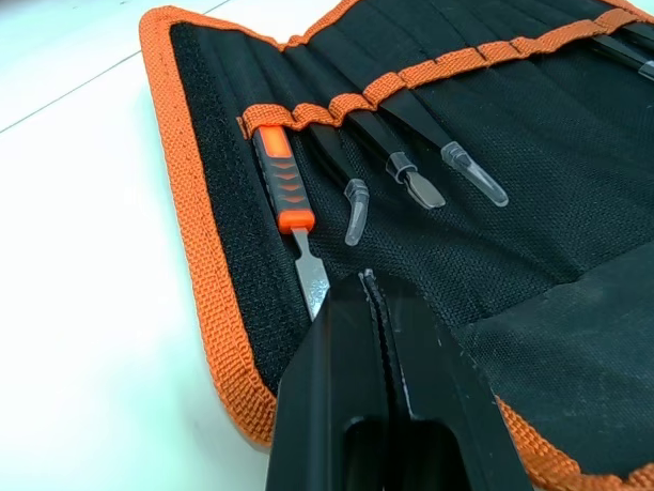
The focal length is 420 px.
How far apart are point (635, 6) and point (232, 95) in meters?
0.18

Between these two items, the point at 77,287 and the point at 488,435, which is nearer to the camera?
the point at 488,435

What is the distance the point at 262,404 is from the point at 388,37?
0.481 ft

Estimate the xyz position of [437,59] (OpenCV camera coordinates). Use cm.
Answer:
(4.2, -7.0, 15.8)

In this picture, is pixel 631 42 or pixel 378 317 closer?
pixel 378 317

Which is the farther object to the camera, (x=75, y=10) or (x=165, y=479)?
(x=75, y=10)

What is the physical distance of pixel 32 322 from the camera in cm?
11.3

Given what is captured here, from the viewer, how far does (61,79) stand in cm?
20.0

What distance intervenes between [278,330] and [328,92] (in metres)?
0.09

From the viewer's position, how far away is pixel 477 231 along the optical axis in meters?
0.12

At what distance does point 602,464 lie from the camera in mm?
82

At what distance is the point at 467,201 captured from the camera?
12.2cm

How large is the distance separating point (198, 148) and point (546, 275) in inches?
4.15

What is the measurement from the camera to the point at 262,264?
104 mm

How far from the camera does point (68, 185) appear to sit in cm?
14.5

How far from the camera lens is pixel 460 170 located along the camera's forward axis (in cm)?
12.7

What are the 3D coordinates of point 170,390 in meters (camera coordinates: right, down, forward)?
(-0.035, 0.032, 0.094)

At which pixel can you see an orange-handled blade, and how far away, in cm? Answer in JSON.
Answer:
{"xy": [289, 196], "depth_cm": 11.8}
